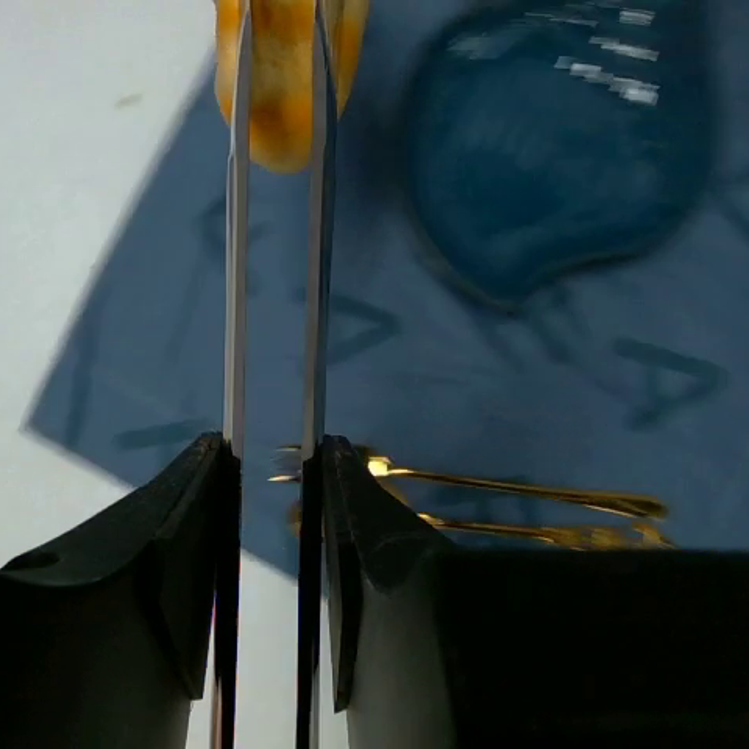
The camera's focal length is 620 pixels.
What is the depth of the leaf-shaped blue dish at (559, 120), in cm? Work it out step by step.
Physical size: about 16.8 cm
Edges: (405, 166), (711, 140)
Size in pixels = sqrt((711 - 405)^2 + (166 - 140)^2) = 307 px
Depth = focal length * physical size / size in pixels = 620 * 16.8 / 307 = 33.9 cm
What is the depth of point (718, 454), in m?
0.33
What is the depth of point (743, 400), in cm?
32.7
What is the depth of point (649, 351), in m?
0.33
